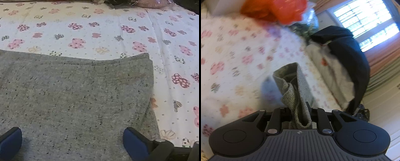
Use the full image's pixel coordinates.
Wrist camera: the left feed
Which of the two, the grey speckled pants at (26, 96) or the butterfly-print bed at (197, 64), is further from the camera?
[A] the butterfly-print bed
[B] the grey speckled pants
[A]
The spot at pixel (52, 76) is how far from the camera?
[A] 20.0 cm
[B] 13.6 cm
[A]
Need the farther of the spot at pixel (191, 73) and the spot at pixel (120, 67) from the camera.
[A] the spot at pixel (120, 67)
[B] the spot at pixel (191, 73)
[B]
